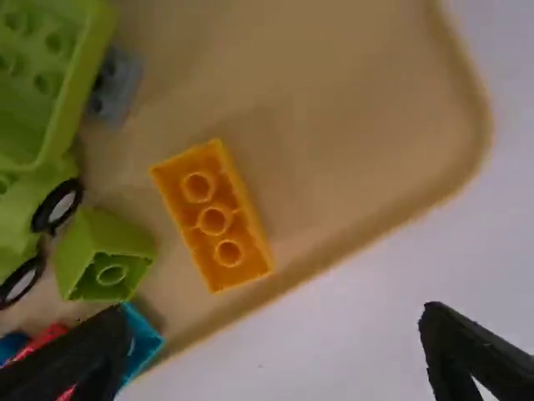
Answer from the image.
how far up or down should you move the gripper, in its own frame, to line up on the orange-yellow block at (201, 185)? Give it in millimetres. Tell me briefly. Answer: Target offset 20 millimetres up.
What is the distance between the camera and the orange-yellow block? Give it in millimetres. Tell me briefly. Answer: Estimated at 135 millimetres.
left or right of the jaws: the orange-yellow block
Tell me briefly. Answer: Left, I think.
